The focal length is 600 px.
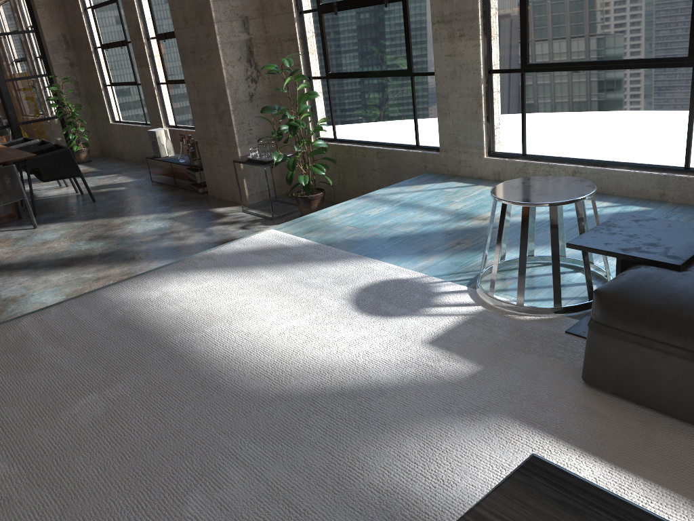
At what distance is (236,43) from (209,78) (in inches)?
19.6

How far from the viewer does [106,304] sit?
130 inches

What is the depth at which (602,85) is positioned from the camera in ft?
12.8

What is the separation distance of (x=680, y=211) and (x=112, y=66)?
9219 mm

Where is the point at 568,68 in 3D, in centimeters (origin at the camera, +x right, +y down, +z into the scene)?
(149, -129, 404)

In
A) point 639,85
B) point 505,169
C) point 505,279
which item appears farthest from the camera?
point 505,169

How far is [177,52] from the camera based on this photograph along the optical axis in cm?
814

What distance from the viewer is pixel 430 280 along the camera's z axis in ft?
10.0

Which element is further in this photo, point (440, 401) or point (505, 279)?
point (505, 279)

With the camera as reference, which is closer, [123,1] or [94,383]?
[94,383]

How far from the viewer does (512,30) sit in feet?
14.0

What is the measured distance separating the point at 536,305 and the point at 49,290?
3989mm

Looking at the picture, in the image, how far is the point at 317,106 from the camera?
6227 millimetres

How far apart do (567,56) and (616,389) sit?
278 cm

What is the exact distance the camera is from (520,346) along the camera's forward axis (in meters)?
2.37

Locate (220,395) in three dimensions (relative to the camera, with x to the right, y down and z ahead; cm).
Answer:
(-48, 51, 230)

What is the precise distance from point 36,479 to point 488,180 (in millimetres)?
3730

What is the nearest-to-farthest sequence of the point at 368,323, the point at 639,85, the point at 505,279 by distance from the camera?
the point at 368,323
the point at 505,279
the point at 639,85

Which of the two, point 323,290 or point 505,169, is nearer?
point 323,290

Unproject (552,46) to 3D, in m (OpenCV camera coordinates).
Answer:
(1.40, -1.45, 4.08)

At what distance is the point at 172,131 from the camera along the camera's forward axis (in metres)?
8.91

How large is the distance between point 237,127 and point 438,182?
2.59m

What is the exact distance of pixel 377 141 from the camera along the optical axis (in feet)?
18.7
